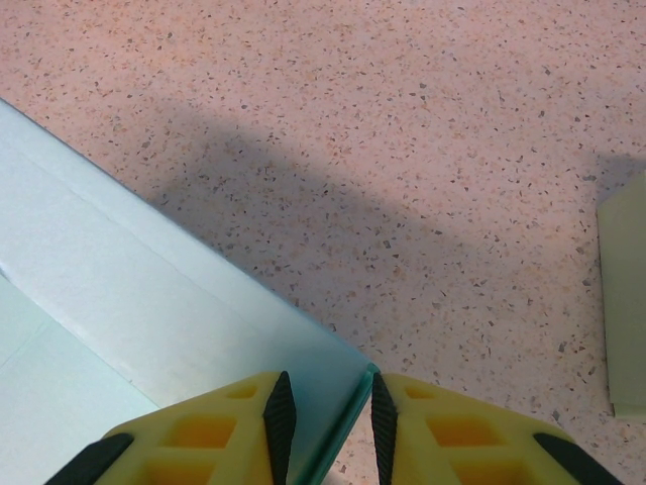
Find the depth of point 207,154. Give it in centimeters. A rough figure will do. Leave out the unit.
23
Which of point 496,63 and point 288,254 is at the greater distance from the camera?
point 496,63
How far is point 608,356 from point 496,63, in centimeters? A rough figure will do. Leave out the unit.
18
